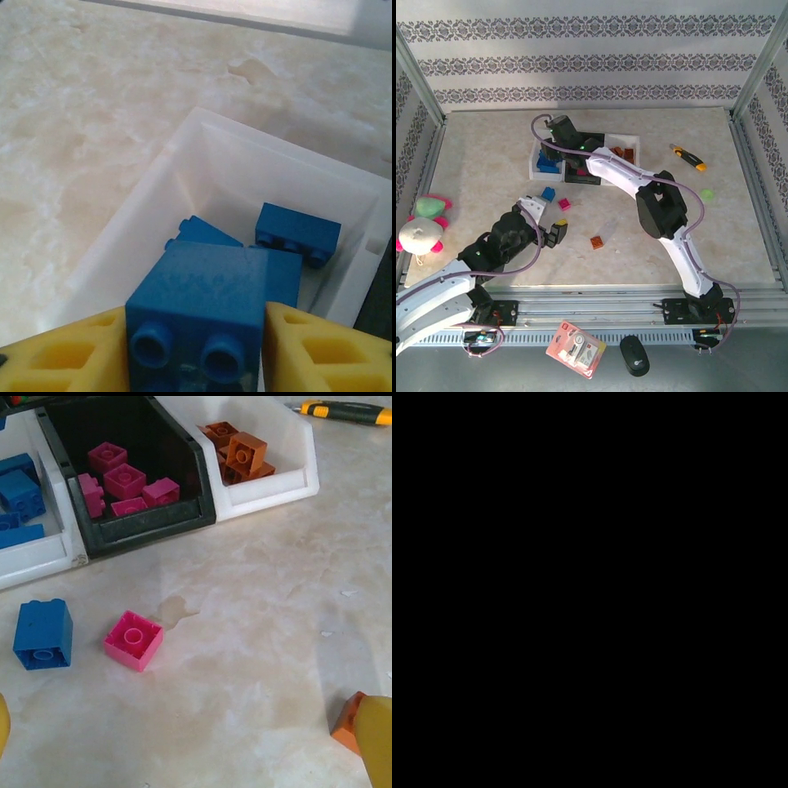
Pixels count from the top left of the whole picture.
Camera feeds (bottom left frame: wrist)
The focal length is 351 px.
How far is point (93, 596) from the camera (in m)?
0.30
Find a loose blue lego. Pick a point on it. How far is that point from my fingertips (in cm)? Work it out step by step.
Where the fingertips would meet: at (181, 712), depth ~ 9.4 cm
Loose blue lego: at (42, 634), depth ~ 23.9 cm
Forward = object depth - fingertip depth = 23.9 - 9.4 = 14.5 cm
Right of the fingertips ~ -9.4 cm
Down from the fingertips ~ -0.1 cm
Total distance = sqrt(forward**2 + right**2 + down**2) = sqrt(14.5**2 + (-9.4)**2 + (-0.1)**2) = 17.3 cm
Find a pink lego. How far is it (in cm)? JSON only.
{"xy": [133, 641], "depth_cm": 25.8}
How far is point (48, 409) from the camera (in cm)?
34.6
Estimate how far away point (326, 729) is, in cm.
23.6
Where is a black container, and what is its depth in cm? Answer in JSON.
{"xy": [149, 533], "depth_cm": 30.2}
